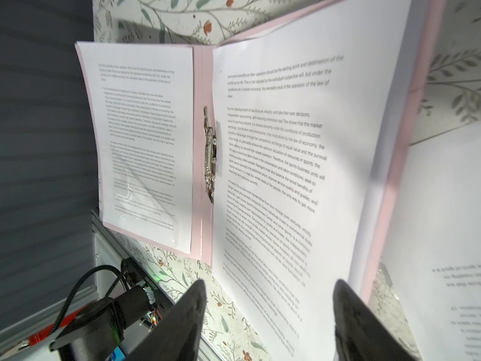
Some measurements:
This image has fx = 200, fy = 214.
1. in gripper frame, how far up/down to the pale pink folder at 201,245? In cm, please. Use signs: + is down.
16.1
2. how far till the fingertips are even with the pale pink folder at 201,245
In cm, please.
19.3
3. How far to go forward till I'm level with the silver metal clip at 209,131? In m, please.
0.202
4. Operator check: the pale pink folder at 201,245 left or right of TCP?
left
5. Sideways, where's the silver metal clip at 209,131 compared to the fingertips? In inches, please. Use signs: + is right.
-3.0
